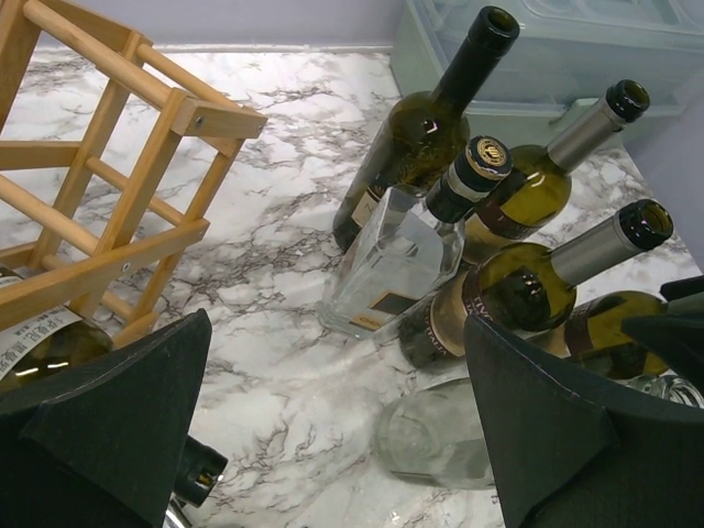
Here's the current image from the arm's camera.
how far behind the spot at pixel [160, 409], depth-wise, is the spot at pixel [463, 47]?
=> The gap is 17.7 cm.
how far behind the spot at pixel [682, 310], depth-wise, is the spot at pixel [239, 290]?
=> The gap is 14.4 cm.
how far behind the spot at pixel [89, 32], depth-wise, is the spot at pixel [507, 200]?
=> The gap is 7.4 cm.
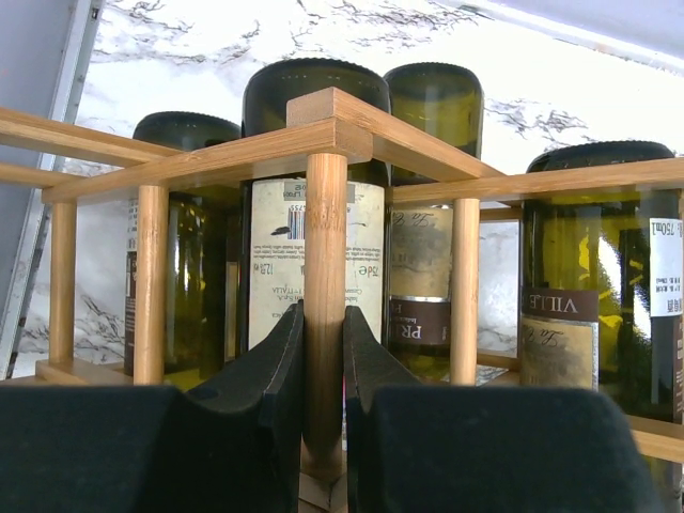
how far behind the spot at pixel [330, 354], depth-wise, is the spot at pixel [351, 243]?
=> The gap is 4.7 cm.
how far behind the spot at pixel [121, 480], depth-wise, is the spot at pixel [121, 56]?
=> The gap is 31.0 cm.
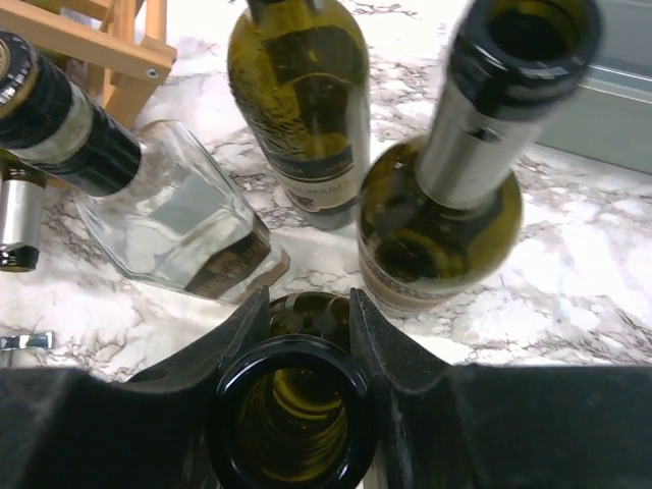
how far behind the spot at pixel [335, 122], depth-wise, is the spot at pixel [574, 179]?
=> The gap is 15.7 cm.
